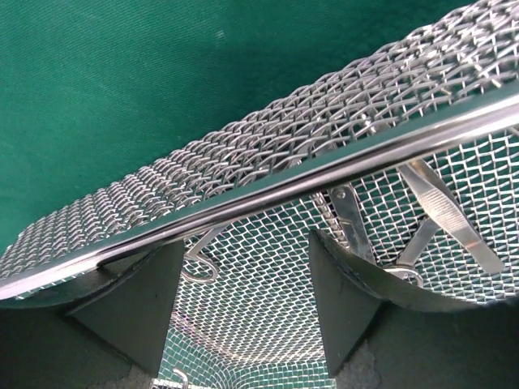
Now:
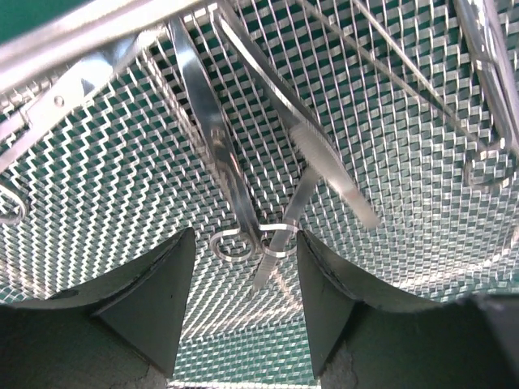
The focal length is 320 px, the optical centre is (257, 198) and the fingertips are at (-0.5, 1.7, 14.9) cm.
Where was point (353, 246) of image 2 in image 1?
[471, 289]
